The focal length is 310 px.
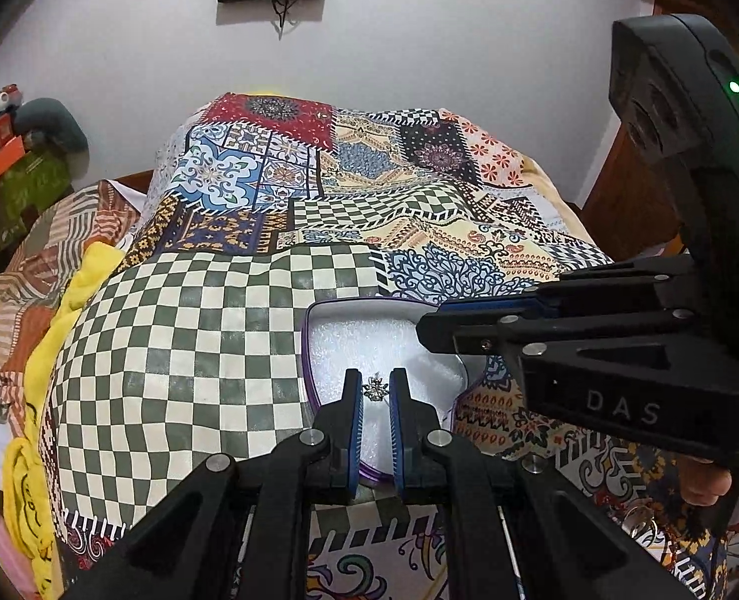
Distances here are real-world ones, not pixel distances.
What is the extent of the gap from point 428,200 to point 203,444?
0.999ft

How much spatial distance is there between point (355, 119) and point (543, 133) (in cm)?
144.4

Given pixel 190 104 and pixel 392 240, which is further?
pixel 190 104

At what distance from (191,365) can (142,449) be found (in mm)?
56

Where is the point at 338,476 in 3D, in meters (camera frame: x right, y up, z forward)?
(-0.008, -0.045, 0.069)

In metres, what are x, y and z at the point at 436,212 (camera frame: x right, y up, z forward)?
(0.070, 0.093, 0.311)

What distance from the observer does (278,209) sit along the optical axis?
0.326 meters

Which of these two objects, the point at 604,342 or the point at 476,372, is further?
the point at 476,372

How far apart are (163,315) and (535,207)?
1.908 feet

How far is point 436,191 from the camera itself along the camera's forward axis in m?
0.335

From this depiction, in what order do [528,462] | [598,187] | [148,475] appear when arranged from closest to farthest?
[528,462]
[148,475]
[598,187]

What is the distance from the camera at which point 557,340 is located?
79 millimetres

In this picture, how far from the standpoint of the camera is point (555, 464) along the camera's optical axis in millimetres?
115

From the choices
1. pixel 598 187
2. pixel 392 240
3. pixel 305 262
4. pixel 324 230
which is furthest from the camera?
pixel 598 187

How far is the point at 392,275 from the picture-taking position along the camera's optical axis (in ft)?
0.711

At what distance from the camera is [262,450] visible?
13.5 centimetres

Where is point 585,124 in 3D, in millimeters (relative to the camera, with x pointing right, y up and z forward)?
(1341, 1108, 1321)

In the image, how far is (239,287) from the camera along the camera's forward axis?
182 mm

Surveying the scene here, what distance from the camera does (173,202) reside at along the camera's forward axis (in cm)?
26.1

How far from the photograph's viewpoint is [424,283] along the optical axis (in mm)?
219

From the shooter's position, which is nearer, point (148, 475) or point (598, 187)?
point (148, 475)

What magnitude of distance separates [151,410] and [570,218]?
2.174ft

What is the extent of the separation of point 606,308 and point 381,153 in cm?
52.3
